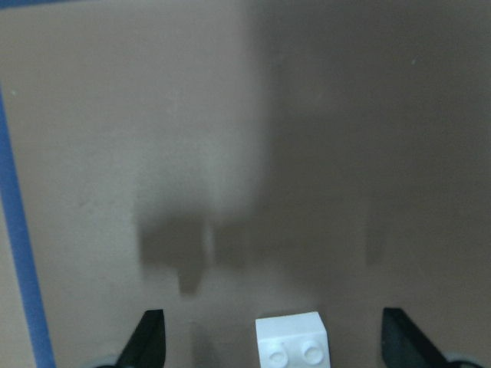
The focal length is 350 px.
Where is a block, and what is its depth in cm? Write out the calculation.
Position in the image: (292, 341)
Edges: (257, 346), (327, 339)
Span in the image = √((327 − 257)² + (346 − 339)²) = 70 px
Real span ≈ 3.2 cm
Distance from the camera = focal length × real span / span in the image = 350 × 3.2 / 70 = 16.0 cm
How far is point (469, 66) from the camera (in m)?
0.16
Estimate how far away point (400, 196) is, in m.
0.17
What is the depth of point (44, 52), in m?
0.16
